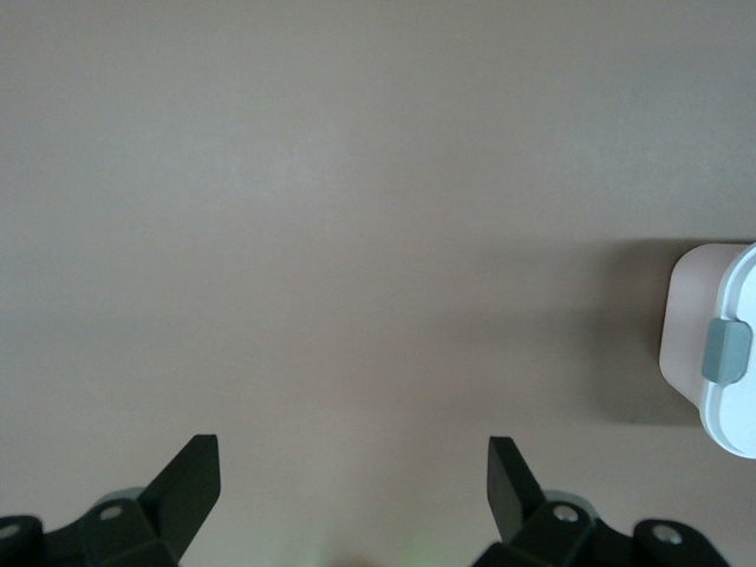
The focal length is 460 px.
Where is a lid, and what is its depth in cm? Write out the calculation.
Location: (728, 398)
Endpoints: (727, 268), (727, 450)
Span in pixels = 450 − 268 = 182 px
Physical span ≈ 19.4 cm
Depth = focal length × physical span / span in pixels = 460 × 19.4 / 182 = 49.0 cm
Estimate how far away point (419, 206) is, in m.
0.589
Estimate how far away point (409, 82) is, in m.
0.561
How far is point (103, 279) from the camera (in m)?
0.622
